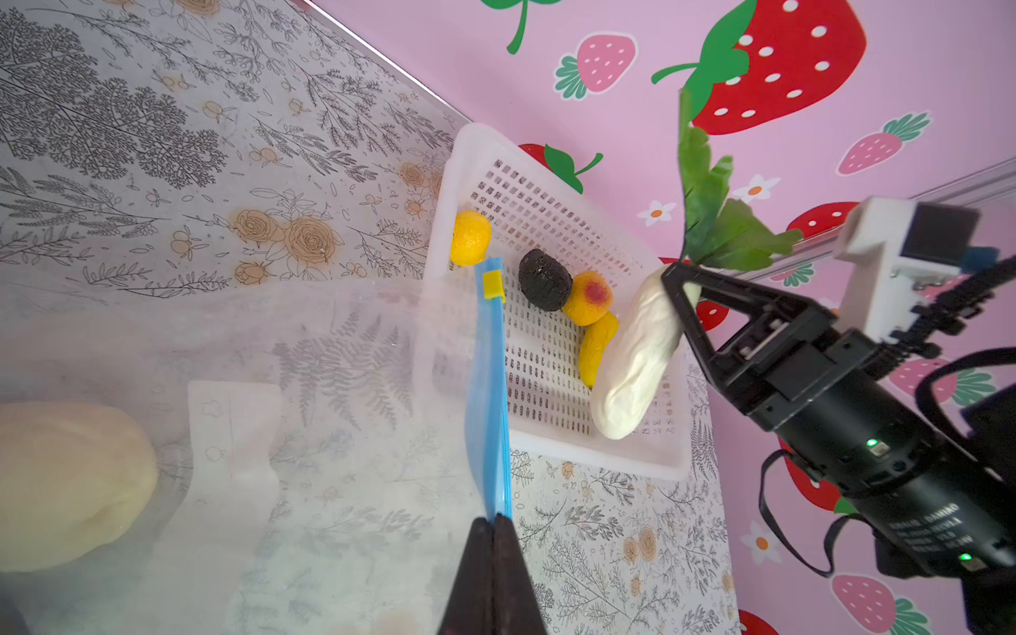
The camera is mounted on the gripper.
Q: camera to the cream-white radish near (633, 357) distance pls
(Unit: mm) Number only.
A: 254
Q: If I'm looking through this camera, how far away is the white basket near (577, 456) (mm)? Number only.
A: 298
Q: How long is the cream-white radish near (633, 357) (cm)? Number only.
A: 10.5
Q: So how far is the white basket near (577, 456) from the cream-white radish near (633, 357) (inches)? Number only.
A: 3.8
